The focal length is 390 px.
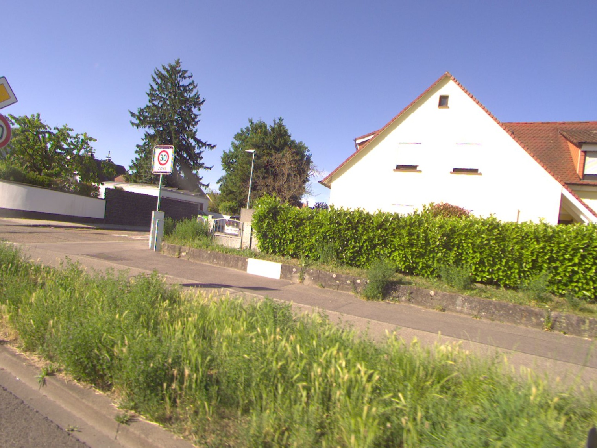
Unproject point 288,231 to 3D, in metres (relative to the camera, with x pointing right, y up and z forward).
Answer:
(-0.28, -0.20, 10.05)

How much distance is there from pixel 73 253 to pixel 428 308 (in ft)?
28.0

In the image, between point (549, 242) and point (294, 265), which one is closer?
point (549, 242)

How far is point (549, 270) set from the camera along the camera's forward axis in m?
7.83

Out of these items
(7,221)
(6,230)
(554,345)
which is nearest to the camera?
(554,345)

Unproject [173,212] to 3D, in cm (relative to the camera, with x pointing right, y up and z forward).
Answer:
(-850, 73, 2602)

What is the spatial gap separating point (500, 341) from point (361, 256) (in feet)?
13.0

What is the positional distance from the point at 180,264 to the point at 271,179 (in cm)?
3653

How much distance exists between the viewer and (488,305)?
7.39 meters

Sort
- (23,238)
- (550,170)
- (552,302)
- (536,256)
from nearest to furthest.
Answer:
1. (552,302)
2. (536,256)
3. (23,238)
4. (550,170)

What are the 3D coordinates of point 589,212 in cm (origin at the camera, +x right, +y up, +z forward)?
(1040, 39, 1451)

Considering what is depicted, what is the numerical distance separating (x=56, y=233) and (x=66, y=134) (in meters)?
7.08

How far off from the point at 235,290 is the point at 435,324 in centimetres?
360

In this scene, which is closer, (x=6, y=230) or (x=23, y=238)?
(x=23, y=238)

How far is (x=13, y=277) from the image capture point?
526 centimetres

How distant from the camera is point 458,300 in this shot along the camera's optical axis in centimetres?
761

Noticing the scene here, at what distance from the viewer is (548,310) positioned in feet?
23.0

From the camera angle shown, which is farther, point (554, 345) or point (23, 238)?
point (23, 238)

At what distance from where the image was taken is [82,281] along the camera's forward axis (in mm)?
5594

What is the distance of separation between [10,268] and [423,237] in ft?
25.2

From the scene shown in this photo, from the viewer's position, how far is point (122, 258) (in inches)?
388

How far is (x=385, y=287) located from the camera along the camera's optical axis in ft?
26.8

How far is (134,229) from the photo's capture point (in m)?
21.8
